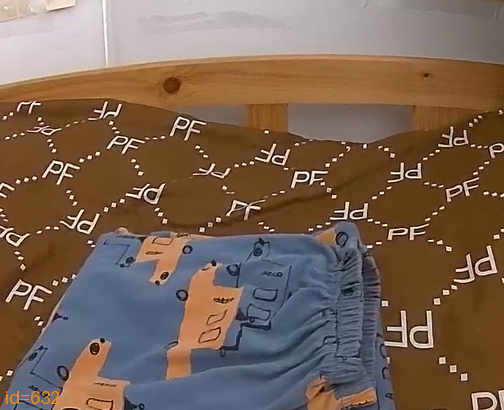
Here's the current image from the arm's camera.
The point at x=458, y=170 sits 0.448 m from the camera.
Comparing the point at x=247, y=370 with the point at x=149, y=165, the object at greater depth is the point at x=149, y=165.
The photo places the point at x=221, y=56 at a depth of 0.567 m.
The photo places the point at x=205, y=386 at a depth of 0.271 m.
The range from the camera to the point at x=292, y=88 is 0.559 m.
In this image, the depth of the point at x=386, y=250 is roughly 0.371 m.
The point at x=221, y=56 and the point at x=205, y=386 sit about 0.399 m from each other.
